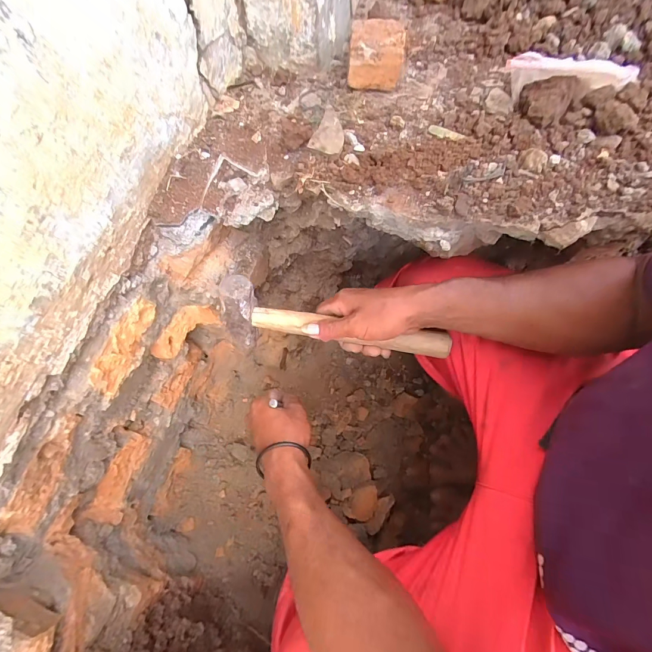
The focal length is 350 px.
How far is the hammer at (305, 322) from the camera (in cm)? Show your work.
Edge pixels: (217, 290), (449, 355)
True size across the line of sight ~ 29.7 cm
Size in the image = sqrt((449 - 217)**2 + (355 - 290)**2) = 241 px
Distance = focal length * true size / size in the image = 350 * 29.7 / 241 = 43.1 cm
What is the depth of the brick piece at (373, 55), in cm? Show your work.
Edge pixels: (376, 18), (376, 90)
True size across the line of sight ~ 9.1 cm
Size in the image = 90 - 18 = 72 px
Distance = focal length * true size / size in the image = 350 * 9.1 / 72 = 44.2 cm
